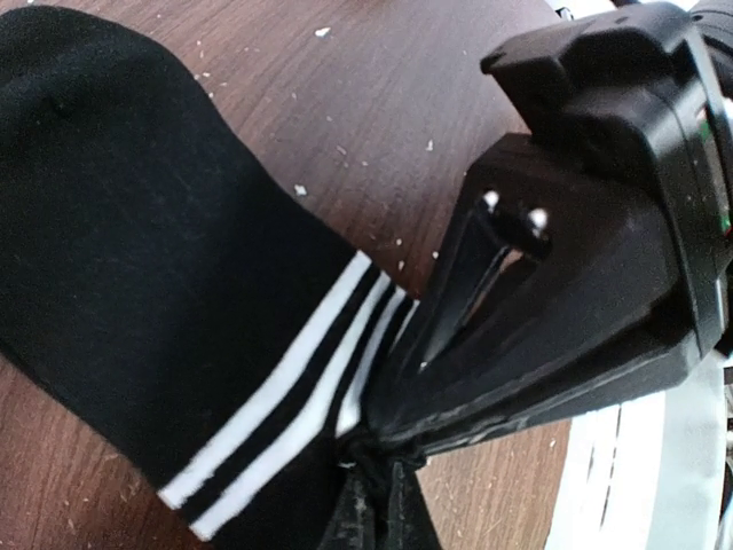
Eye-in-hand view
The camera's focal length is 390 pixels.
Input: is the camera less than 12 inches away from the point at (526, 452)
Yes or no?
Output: yes
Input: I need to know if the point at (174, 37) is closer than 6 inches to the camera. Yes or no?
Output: yes
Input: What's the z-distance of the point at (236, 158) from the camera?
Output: 3.7 inches
